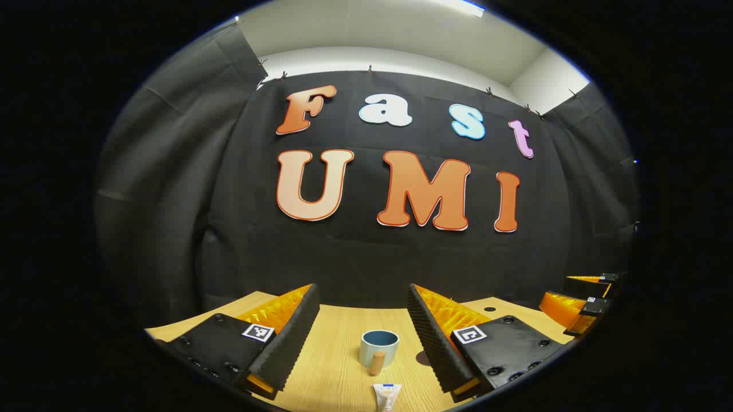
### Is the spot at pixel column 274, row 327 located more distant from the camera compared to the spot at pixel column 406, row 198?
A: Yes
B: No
B

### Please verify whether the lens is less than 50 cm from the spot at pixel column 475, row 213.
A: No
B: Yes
A

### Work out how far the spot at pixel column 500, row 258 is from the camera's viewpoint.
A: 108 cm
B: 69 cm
B

